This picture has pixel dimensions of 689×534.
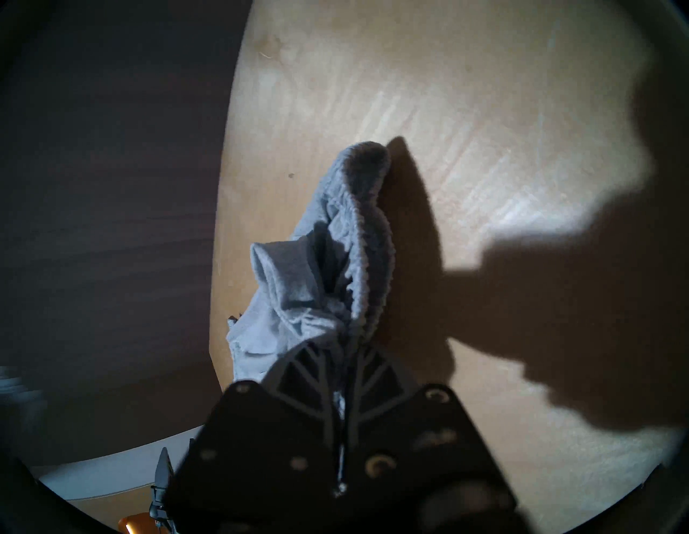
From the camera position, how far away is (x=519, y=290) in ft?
0.303

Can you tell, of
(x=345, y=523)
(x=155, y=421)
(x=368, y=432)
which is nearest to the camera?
(x=345, y=523)

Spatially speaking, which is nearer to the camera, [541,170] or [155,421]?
[541,170]

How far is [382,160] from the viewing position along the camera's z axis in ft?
0.398

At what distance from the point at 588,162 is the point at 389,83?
0.095 m

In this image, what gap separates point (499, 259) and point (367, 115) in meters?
0.099

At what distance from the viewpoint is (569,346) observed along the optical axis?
0.080 m

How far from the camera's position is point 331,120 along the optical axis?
0.160 meters

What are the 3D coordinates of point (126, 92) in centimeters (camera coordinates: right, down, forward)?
(-58.6, -46.9, 57.3)

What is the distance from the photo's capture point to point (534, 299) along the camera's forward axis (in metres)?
0.088

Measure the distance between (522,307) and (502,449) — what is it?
0.070m

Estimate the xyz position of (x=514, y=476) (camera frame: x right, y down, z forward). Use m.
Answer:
(0.082, 0.099, 0.098)

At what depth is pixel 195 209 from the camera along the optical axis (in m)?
1.011

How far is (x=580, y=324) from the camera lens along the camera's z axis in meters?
0.076

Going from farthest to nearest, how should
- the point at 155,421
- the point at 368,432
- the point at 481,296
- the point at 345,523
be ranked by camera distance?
the point at 155,421
the point at 481,296
the point at 368,432
the point at 345,523

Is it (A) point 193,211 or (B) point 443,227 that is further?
(A) point 193,211

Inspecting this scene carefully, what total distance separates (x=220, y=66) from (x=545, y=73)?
34.90 inches

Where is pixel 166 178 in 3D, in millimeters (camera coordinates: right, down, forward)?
(-610, -302, 849)

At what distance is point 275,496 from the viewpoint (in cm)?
4.2

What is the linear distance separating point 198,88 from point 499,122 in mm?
894

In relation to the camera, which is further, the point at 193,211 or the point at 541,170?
the point at 193,211

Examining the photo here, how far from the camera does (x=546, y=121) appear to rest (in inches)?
2.92

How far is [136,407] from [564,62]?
232.7 centimetres
